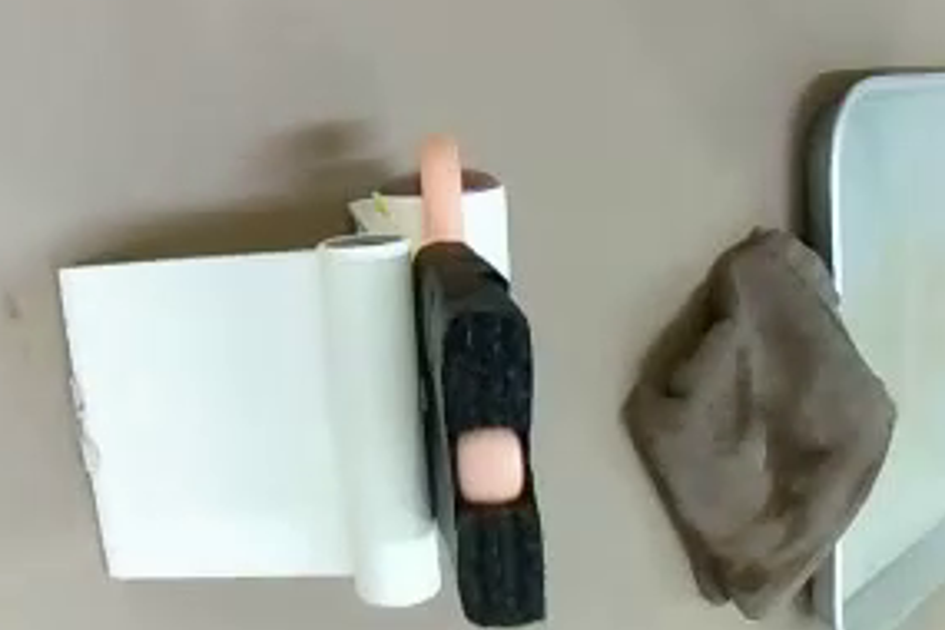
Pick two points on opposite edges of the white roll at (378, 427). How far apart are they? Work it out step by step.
Physical size ≈ 10.8 cm
Opposite edges: (359, 235), (396, 604)
Size in pixels = √((396 − 359)² + (604 − 235)²) = 371 px
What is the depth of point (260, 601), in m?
0.43
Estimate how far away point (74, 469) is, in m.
0.36
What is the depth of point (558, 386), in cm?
52.6
